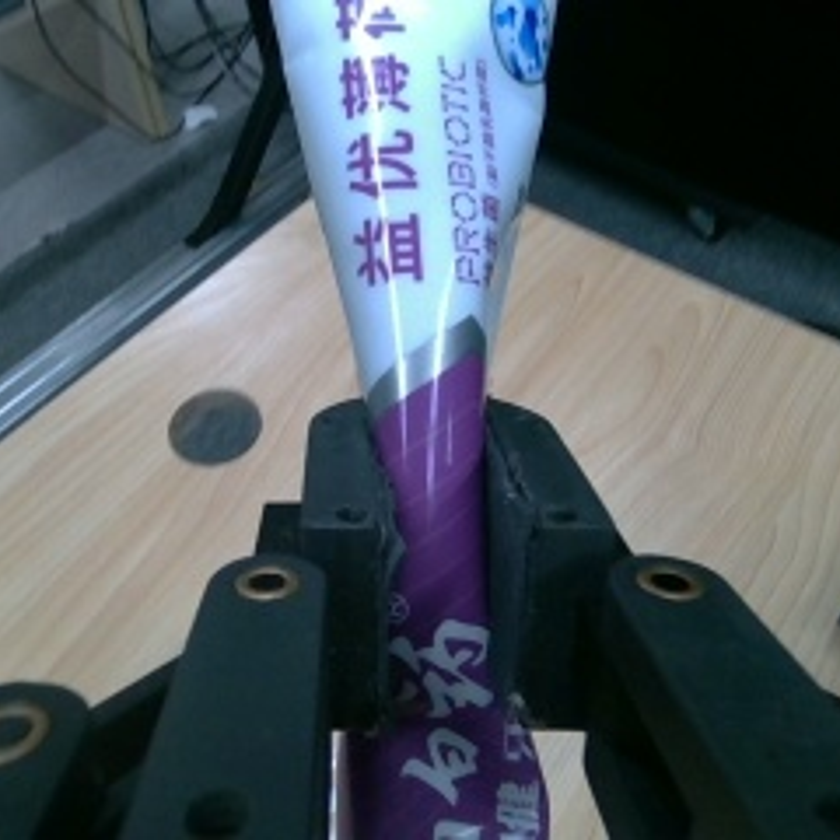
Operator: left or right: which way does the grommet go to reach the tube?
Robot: Right.
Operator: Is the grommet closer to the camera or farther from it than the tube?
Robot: Farther.
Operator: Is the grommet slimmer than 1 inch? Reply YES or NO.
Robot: NO.
